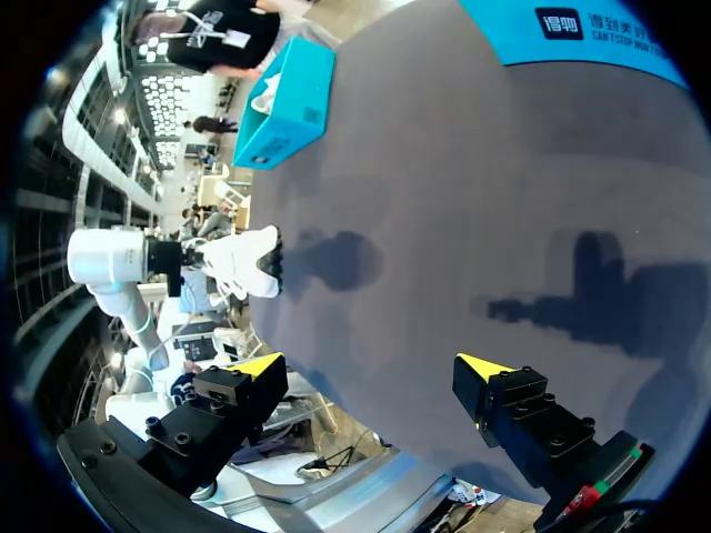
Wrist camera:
From the lens, pixel x=463, y=361 is about 0.10 m away.
The shoe near x=253, y=261 appears at a camera distance of 0.26 m.
Pixel x=520, y=332 appears at a camera distance of 0.22 m.
From the lens, pixel x=429, y=400 is about 0.31 m away.
